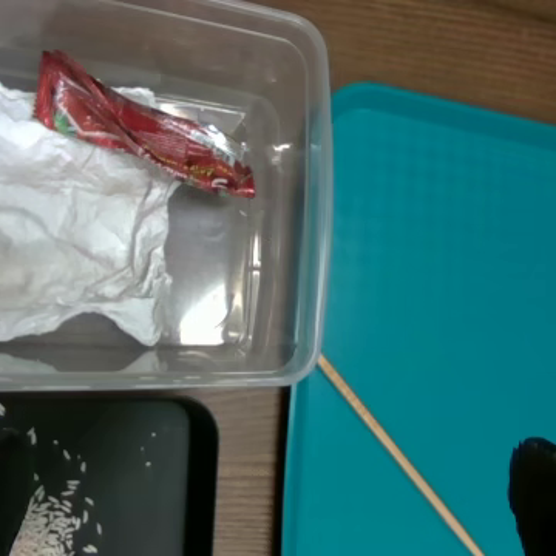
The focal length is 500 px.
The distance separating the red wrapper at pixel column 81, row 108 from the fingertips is 0.252 m.
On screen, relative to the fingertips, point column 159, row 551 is lower.
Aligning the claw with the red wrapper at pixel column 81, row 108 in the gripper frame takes 0.109 m to the left and 0.035 m up.
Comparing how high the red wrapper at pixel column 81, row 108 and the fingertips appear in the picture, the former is higher.
